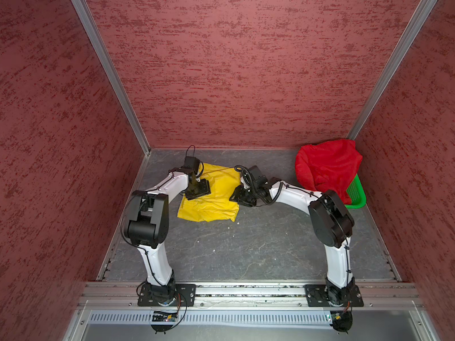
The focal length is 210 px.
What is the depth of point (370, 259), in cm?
84.5
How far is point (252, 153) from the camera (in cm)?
122.1
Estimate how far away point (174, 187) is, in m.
0.619
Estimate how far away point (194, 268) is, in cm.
81.7
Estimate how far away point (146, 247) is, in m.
0.539
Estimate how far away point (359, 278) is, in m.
0.801
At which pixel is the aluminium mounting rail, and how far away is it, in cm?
(376, 294), 77.0 cm
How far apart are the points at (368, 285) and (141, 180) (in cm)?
113.9
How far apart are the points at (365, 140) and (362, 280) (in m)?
0.674
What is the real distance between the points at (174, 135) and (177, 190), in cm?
63.6
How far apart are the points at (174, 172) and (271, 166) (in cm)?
61.7
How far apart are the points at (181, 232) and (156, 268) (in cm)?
31.9
